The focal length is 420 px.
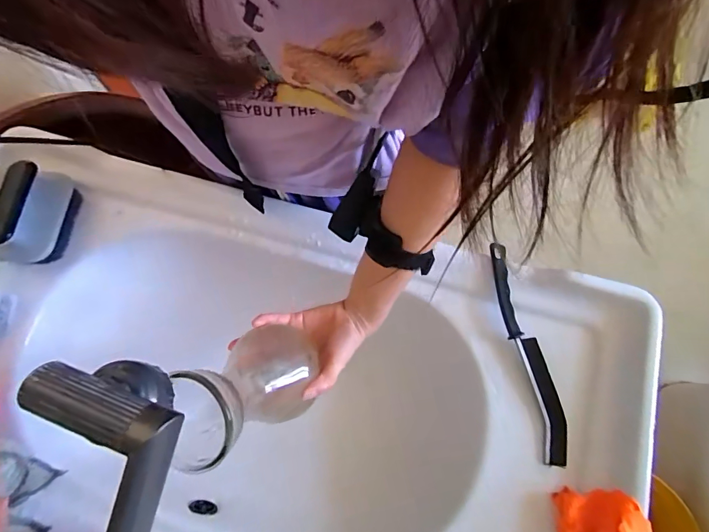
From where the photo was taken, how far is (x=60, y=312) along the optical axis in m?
0.519

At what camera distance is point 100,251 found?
0.543 meters

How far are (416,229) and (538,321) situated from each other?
0.681ft

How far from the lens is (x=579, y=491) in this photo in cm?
37.8

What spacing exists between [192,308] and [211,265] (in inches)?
2.43

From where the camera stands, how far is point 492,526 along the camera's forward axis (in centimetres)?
38.9

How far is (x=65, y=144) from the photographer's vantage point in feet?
1.841

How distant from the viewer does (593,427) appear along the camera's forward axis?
39.8cm

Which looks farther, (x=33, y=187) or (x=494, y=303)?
(x=33, y=187)

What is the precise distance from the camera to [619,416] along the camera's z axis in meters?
0.388

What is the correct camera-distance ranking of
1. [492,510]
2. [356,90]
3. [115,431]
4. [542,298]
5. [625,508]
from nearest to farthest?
[115,431] → [356,90] → [625,508] → [492,510] → [542,298]

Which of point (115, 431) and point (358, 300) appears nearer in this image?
point (115, 431)

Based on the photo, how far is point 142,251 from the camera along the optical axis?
0.555 metres

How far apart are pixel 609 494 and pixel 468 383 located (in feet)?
0.514

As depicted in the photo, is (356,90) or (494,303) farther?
(494,303)

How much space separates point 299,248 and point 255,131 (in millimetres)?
164

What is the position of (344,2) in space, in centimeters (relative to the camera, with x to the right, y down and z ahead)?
(-0.3, -11.4, 18.3)

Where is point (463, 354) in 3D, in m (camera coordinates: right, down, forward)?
(0.121, 0.097, 0.450)

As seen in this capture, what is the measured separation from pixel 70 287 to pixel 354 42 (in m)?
0.484

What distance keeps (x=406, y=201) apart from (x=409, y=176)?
21 millimetres

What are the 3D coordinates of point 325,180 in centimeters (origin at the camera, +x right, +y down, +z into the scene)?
(-2.8, -9.1, 45.2)

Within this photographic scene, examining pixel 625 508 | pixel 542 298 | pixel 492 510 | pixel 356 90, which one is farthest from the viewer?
pixel 542 298

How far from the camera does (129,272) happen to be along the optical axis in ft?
1.785
